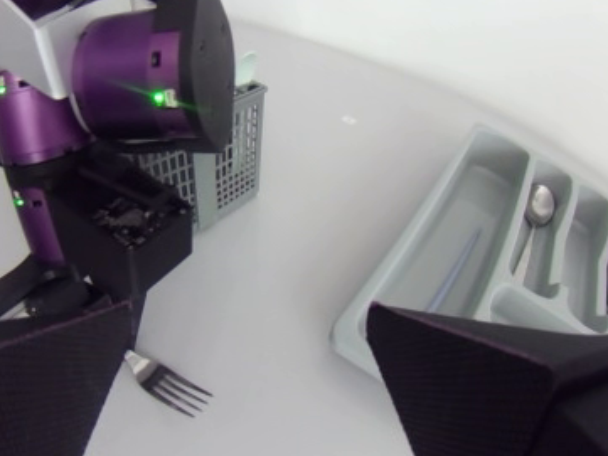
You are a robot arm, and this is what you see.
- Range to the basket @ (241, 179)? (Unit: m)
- Roughly 0.352 m from the viewpoint.
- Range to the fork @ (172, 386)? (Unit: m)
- Roughly 0.237 m from the viewpoint.
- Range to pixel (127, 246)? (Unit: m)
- Roughly 0.137 m from the viewpoint.
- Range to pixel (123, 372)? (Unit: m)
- Roughly 0.237 m from the viewpoint.
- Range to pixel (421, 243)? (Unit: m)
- Roughly 0.356 m from the viewpoint.
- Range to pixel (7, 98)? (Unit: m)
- Roughly 0.125 m from the viewpoint.
